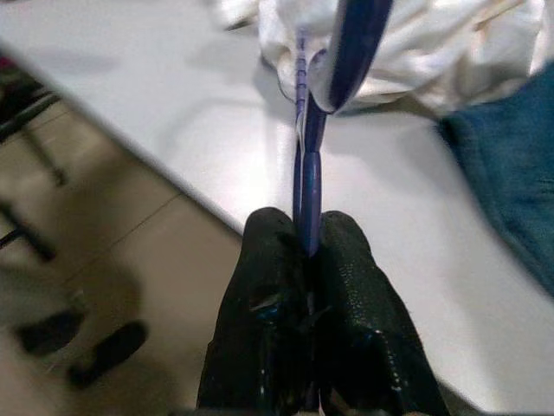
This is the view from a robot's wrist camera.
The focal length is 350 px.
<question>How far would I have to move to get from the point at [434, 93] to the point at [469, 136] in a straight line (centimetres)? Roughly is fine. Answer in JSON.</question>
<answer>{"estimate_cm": 5}</answer>
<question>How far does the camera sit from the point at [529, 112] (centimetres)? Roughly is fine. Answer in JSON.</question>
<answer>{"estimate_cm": 22}</answer>
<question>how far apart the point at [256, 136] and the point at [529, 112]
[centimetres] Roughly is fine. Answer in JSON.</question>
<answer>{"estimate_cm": 18}</answer>
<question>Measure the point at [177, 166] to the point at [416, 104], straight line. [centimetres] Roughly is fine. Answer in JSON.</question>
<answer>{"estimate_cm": 18}</answer>
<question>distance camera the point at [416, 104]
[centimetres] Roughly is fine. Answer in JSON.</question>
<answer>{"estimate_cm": 26}</answer>
